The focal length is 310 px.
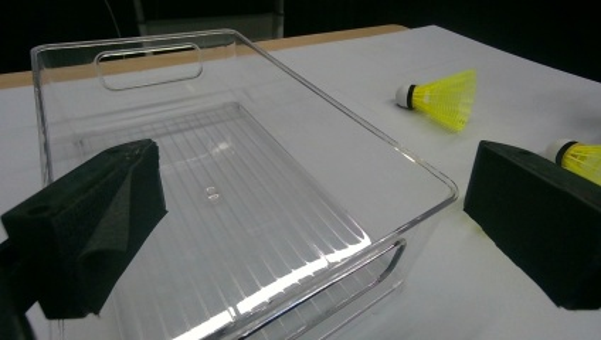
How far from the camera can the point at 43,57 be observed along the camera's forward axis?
216 mm

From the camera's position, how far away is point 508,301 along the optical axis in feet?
0.610

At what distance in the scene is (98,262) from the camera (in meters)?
0.061

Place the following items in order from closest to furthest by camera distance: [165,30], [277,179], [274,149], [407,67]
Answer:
1. [277,179]
2. [274,149]
3. [407,67]
4. [165,30]

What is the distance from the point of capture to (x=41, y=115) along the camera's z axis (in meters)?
0.155

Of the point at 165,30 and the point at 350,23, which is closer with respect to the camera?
the point at 165,30

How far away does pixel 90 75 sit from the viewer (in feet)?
0.799

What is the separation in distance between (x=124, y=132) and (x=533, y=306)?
0.340m

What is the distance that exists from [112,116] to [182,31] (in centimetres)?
143.1

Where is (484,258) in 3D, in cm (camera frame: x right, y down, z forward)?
(12.5, 6.0, 20.9)

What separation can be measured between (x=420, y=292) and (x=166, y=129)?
0.252m

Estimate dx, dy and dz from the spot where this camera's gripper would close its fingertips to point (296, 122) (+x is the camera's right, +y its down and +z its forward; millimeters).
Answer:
(-8, -34, 139)

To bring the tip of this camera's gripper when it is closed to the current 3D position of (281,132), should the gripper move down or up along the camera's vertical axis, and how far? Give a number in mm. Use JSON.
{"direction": "up", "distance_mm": 29}

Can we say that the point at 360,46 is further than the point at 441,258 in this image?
Yes

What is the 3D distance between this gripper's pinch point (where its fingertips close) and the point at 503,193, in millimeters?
57

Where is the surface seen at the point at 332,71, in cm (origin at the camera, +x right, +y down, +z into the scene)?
(4.5, -13.9, 43.3)

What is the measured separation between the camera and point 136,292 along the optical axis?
0.552 ft

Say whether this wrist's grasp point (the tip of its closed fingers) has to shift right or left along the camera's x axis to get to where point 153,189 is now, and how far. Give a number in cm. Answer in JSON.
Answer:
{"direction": "left", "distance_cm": 4.4}

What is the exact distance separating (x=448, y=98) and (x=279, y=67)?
0.192m

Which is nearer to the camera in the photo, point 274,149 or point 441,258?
point 441,258

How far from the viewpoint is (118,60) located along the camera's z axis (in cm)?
24.9

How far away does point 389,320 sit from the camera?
0.557 ft

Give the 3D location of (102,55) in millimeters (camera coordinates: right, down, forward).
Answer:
(-155, -90, 239)

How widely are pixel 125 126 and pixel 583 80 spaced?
0.697 m

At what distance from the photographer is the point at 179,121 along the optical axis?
0.994 feet

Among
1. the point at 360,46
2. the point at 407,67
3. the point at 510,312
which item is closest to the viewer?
the point at 510,312

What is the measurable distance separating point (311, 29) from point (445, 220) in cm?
182.8
